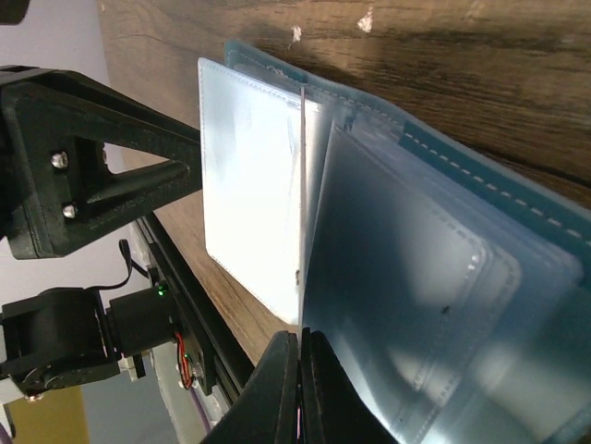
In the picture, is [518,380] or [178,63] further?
[178,63]

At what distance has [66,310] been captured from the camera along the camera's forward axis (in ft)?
1.06

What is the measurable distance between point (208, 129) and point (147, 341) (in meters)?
0.30

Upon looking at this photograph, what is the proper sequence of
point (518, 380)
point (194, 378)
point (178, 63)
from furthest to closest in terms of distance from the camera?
point (194, 378) > point (178, 63) > point (518, 380)

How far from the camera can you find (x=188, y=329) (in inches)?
13.50

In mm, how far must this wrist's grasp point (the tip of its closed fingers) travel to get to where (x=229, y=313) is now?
170

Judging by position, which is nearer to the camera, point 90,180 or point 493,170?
point 493,170

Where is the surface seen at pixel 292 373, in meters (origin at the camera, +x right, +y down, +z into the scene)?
(0.000, 0.030, 0.072)

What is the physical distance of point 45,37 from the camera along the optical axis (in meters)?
0.47

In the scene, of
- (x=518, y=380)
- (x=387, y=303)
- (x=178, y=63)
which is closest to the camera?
(x=518, y=380)

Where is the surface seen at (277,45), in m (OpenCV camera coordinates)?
(-0.006, -0.065, 0.132)

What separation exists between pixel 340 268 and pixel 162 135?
3.67 inches

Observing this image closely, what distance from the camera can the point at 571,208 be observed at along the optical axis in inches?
2.46

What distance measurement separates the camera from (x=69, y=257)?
0.62 meters

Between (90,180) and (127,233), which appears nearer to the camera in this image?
(90,180)

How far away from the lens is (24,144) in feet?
0.41

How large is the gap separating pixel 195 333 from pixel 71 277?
1.425 feet

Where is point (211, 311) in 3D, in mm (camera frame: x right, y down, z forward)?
(-75, 81, 329)

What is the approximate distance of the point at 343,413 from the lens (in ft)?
0.18

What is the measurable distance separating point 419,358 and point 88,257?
0.68 m

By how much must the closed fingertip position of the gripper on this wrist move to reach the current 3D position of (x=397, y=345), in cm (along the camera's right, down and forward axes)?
(2.5, -0.3, -0.3)

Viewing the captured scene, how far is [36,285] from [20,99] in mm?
617

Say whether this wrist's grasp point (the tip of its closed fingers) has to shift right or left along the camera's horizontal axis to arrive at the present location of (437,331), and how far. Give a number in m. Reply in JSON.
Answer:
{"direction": "right", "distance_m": 0.031}

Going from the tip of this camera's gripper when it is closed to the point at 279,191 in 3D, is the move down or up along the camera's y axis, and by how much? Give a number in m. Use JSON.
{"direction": "up", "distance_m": 0.044}

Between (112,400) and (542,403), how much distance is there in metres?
3.97

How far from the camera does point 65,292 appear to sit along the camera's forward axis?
1.102 ft

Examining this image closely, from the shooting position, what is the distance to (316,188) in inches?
4.15
